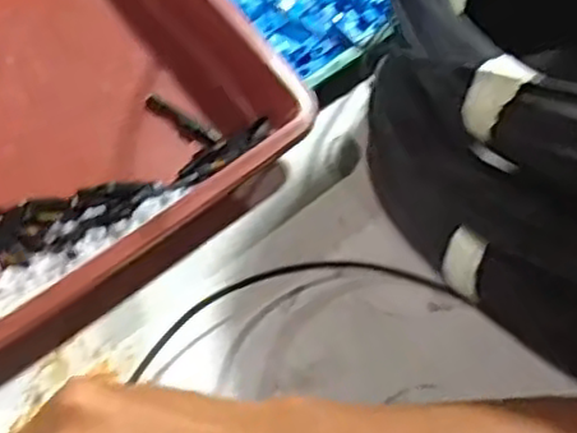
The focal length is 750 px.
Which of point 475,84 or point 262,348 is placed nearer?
point 475,84

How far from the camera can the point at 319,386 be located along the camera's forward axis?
39.6cm

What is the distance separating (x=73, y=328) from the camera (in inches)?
16.85

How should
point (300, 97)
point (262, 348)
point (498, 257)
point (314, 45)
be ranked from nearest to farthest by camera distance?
point (498, 257)
point (262, 348)
point (300, 97)
point (314, 45)

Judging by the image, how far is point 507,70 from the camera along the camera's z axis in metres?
0.300

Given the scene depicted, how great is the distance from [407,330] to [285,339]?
0.216ft

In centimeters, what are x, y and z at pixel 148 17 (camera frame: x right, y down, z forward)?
(-10.3, -14.7, 53.8)

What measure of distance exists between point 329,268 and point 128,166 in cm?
14.8

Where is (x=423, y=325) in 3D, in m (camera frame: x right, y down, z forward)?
(0.072, 0.057, 0.420)

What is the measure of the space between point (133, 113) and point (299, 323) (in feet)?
0.604

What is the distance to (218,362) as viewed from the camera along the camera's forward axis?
1.342 ft

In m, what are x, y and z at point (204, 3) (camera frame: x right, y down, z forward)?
(-0.057, -0.145, 0.496)

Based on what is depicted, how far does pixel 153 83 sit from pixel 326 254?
171 millimetres

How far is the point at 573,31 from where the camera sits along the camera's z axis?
554 millimetres

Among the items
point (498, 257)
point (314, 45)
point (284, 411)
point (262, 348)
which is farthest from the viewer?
point (314, 45)

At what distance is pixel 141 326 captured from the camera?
42.7cm

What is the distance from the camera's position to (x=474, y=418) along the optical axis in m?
0.299

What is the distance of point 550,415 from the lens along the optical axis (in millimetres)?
303

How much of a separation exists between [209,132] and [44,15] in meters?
0.145

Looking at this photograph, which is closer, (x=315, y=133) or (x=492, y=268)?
(x=492, y=268)

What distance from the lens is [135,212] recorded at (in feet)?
1.529

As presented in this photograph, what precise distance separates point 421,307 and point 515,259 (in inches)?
3.15

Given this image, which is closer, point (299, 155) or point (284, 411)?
point (284, 411)
